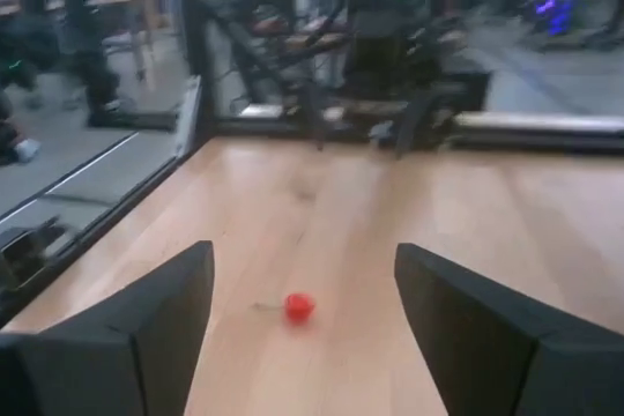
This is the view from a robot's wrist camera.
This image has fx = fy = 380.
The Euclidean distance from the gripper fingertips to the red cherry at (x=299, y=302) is 21.2 centimeters.
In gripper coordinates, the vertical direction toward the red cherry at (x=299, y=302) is down.
